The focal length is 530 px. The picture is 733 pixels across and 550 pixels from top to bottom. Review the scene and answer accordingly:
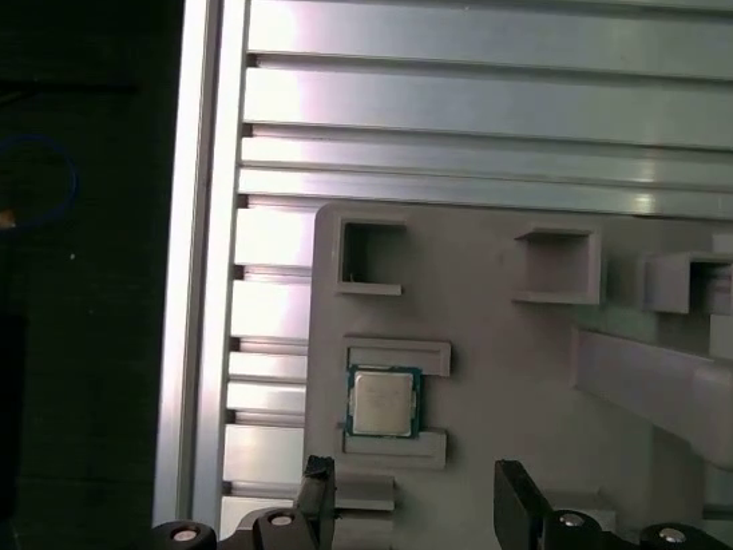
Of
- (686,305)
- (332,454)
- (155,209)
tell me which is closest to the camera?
(686,305)

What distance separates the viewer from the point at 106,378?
1.165 metres

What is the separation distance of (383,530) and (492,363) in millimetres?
108

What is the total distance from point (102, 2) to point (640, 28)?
1245 mm

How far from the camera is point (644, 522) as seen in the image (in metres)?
0.282

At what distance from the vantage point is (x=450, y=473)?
0.285m

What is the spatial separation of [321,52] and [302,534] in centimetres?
26.4

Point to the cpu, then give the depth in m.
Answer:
(381, 404), 0.273 m

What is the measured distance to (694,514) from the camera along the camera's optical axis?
28.1 centimetres

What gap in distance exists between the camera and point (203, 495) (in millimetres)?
298

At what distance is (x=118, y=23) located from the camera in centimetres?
117.4

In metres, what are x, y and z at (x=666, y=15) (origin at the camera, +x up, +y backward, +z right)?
(0.149, -0.292, 0.172)

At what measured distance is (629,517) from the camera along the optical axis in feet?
0.926

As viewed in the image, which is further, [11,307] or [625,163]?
[11,307]

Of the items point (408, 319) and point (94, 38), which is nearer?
point (408, 319)

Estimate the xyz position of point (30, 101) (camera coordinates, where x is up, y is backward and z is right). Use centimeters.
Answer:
(38.6, -118.3, -74.5)

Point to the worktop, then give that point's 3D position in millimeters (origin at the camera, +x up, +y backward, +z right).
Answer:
(491,101), at (98, -294, 71)

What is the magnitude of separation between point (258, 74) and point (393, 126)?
0.270 ft

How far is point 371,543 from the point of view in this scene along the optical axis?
28.5 centimetres
